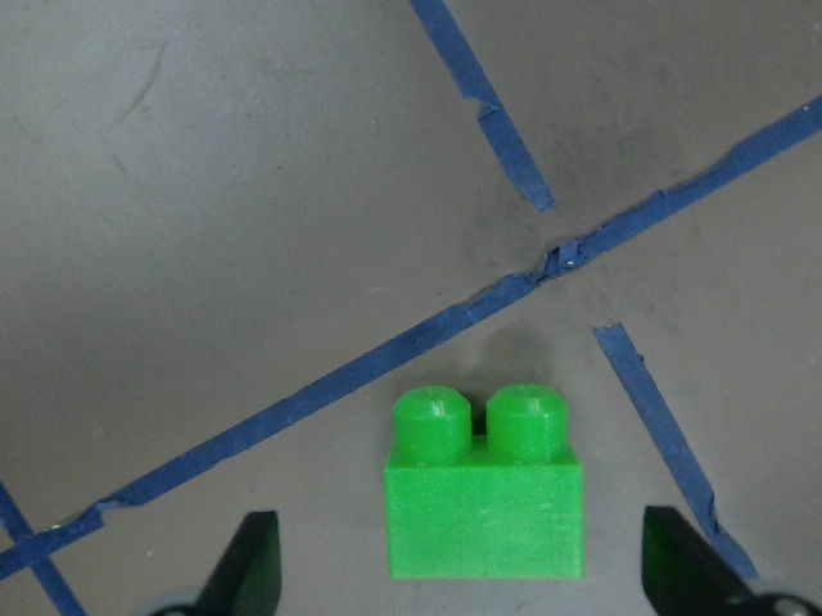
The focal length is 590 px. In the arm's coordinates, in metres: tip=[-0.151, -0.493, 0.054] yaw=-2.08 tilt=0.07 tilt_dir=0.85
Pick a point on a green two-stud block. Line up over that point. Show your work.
Green two-stud block: pixel (489, 506)
Going straight down, the gripper lands at: (458, 488)
Offset right in the image ≈ 0.009 m
Offset up in the image ≈ -0.005 m
Image right, in the arm's axes = (cos(yaw), sin(yaw)) = (cos(-2.08), sin(-2.08)) = (-0.487, -0.873)
Image up, in the arm's axes = (-sin(yaw), cos(yaw)) = (0.873, -0.487)
Move = offset right × image right + offset up × image up = 0.009 × (-0.487, -0.873) + (-0.005) × (0.873, -0.487) = (-0.009, -0.005) m
New position = tip + move = (-0.151, -0.493) + (-0.009, -0.005) = (-0.160, -0.498) m
Length of the move = √((-0.009)² + (-0.005)²) = 0.010 m
Already lined up (within 0.02 m)? 0.010 < 0.02, so yes
